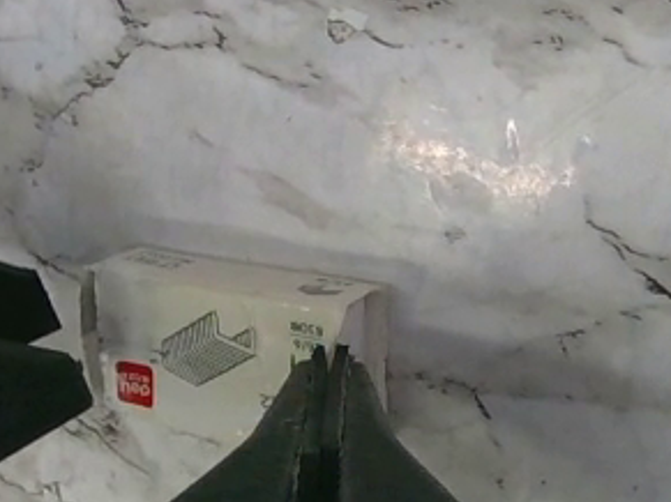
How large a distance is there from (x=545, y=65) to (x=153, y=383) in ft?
0.305

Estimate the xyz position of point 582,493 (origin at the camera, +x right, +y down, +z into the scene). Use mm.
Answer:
(42, 42, 153)

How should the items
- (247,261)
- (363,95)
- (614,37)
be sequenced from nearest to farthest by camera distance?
(614,37), (363,95), (247,261)

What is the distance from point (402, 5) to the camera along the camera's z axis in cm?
14.3

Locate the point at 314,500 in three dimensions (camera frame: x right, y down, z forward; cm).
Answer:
(-0.2, 2.5, 9.1)

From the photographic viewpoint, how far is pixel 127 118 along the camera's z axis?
0.584 feet

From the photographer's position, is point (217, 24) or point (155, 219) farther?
point (155, 219)

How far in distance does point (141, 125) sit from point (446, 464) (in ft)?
0.284

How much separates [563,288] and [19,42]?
11.9cm

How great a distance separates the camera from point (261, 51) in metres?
0.158

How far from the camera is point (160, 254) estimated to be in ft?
0.583

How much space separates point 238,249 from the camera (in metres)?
0.174

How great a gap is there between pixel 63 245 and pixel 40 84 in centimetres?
3.4

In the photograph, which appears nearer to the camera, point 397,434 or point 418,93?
point 418,93

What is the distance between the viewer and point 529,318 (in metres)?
0.148

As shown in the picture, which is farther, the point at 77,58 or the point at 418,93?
the point at 77,58

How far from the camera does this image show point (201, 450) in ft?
0.641

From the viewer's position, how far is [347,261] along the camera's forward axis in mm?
162

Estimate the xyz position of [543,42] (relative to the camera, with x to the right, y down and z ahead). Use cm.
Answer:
(3.1, -3.1, 13.4)

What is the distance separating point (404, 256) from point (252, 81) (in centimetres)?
4.1

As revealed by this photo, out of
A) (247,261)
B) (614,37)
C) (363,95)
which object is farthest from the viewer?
(247,261)

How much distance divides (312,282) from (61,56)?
70 mm

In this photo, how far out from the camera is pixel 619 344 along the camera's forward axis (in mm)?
141
